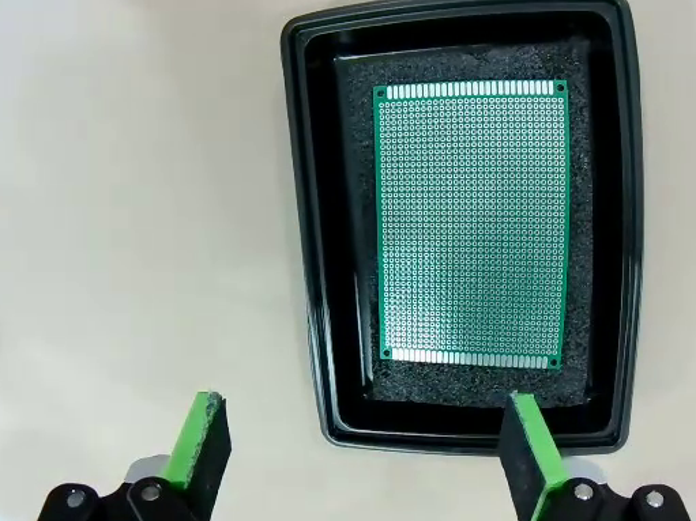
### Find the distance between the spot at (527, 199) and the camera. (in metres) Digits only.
0.191

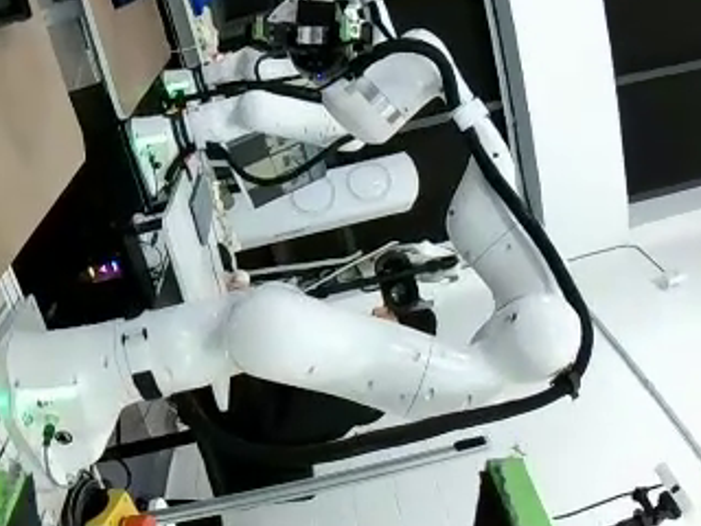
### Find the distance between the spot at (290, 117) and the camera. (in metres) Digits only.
1.987

